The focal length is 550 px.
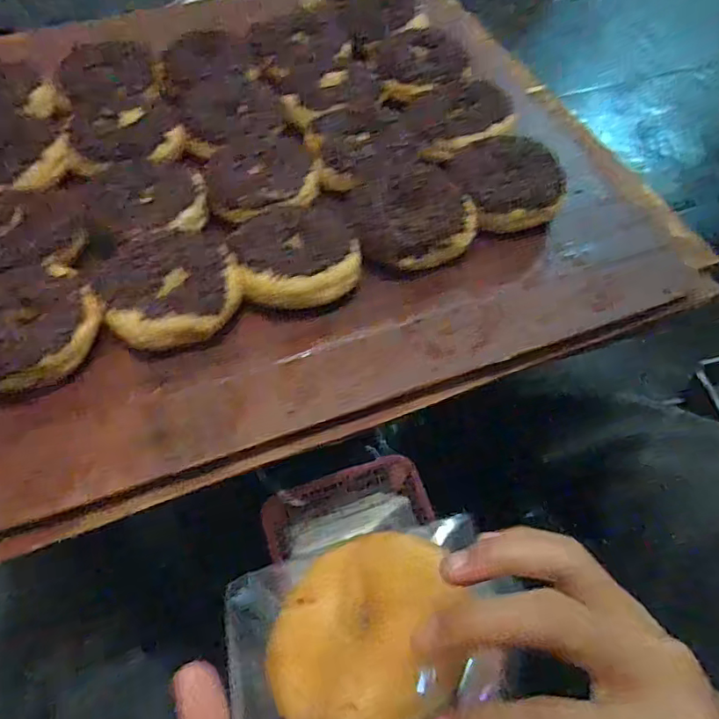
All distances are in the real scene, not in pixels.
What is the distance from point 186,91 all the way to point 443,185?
0.264 metres

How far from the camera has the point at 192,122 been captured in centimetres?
48.4

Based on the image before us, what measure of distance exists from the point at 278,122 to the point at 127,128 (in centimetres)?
13.1

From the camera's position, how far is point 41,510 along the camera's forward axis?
321 millimetres

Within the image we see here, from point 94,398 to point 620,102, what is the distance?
1.371m

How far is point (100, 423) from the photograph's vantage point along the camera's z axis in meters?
0.356

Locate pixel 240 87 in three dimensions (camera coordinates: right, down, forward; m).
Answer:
(-0.111, -0.253, 0.513)

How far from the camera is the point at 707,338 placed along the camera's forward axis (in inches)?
25.30

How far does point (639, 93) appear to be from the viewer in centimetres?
127.3

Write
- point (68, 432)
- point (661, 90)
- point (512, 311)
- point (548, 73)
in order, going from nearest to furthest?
point (68, 432) < point (512, 311) < point (661, 90) < point (548, 73)

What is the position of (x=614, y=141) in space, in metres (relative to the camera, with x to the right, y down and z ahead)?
(0.599, -0.510, 1.293)

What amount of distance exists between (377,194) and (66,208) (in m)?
0.240

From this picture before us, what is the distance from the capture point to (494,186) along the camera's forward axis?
42.2 centimetres

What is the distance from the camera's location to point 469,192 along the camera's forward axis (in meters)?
0.426

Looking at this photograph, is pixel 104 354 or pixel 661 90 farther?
pixel 661 90

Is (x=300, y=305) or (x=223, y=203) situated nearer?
(x=300, y=305)

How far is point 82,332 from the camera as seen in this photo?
14.23 inches

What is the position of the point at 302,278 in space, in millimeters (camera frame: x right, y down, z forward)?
(-38, -55, 374)

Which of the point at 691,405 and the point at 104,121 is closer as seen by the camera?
the point at 104,121

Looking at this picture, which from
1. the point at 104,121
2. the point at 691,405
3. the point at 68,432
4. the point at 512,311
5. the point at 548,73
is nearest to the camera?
the point at 68,432

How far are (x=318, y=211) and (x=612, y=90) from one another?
122.0 centimetres

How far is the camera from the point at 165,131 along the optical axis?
478 mm

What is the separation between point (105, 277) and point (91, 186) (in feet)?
0.344
